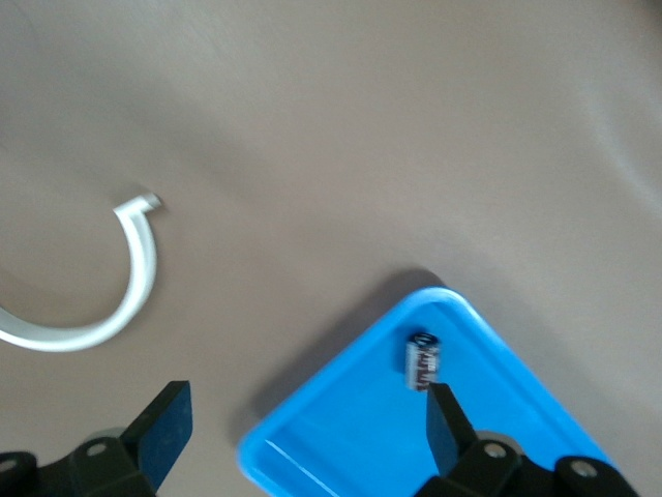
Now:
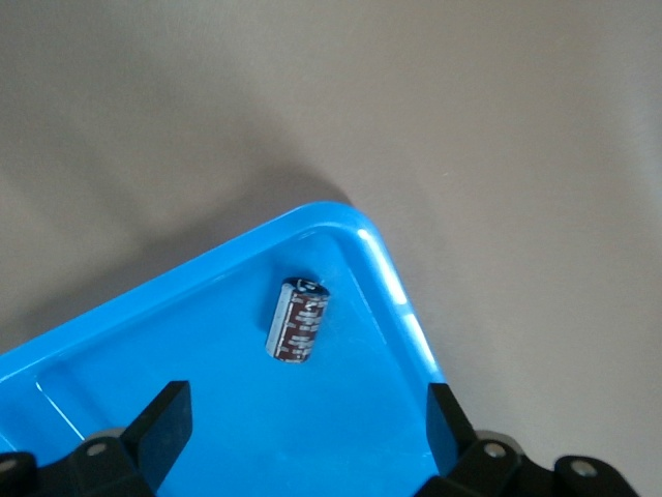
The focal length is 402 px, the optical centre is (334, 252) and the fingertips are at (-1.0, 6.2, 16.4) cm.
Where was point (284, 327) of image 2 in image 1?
[415, 370]
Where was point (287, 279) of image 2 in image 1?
[408, 337]
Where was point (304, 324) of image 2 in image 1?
[428, 365]
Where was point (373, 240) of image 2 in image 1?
[463, 304]
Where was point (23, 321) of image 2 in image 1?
[253, 408]
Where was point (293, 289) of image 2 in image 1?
[414, 345]
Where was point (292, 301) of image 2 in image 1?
[416, 353]
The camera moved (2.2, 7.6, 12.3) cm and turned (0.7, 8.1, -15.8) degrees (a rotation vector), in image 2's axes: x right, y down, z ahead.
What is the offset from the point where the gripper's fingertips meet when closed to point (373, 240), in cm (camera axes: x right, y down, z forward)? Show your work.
Same point in image 1: (463, 304)
Lens distortion: small
Corrected for the turn = (463, 304) rotated by (-0.7, -8.1, 15.8) degrees = (385, 332)
Disparity in y = 332 − 240 = 92 px
Pixels from centre = 332 − 252 = 80 px
Depth = (focal length × move down − pixels from centre × move ahead) / disparity = (402 × 7.6 − 80 × 12.3) / 92 = (3055.2 − 984) / 92 = 2071.2 / 92 = 22.5 cm
Right of the camera = (x − centre x) × depth / focal length = (373 − 334) × 22.5 / 402 = 2.2 cm
Down from the camera = (y − centre y) × depth / focal length = (240 − 252) × 22.5 / 402 = -0.7 cm
From the fingertips = (right, down, depth) − fingertips = (2.2, -0.7, 22.5) − (-1.0, 6.2, 16.4) = (3.2, -6.9, 6.1) cm
Between the fingers? no
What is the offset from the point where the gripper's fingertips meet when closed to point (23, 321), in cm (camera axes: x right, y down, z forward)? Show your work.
Same point in image 1: (253, 408)
Lens distortion: small
Corrected for the turn = (253, 408) rotated by (-0.7, -8.1, 15.8) degrees = (149, 384)
Disparity in x = 149 − 23 = 126 px
Pixels from centre = 149 − 334 = -185 px
Depth = (focal length × move right − pixels from centre × move ahead) / disparity = (402 × 2.2 − (-185) × 12.3) / 126 = (884.4 − (-2275.5)) / 126 = 3159.9 / 126 = 25.1 cm
Right of the camera ≈ -19.7 cm
Down from the camera ≈ 4.3 cm
From the fingertips = (right, down, depth) − fingertips = (-19.7, 4.3, 25.1) − (-1.0, 6.2, 16.4) = (-18.7, -1.9, 8.7) cm
Between the fingers? no
